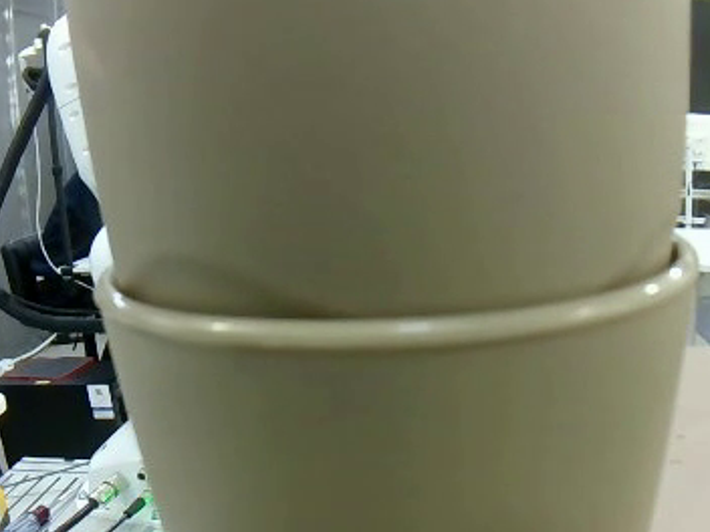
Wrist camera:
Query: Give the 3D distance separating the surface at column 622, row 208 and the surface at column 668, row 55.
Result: 1.7 cm
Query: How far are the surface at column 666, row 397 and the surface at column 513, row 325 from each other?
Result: 2.6 cm
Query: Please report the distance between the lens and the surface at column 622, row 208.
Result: 6.6 cm
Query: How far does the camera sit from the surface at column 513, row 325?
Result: 6.3 cm
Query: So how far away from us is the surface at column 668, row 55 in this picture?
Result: 6.6 cm
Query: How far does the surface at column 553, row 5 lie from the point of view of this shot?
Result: 5.8 cm
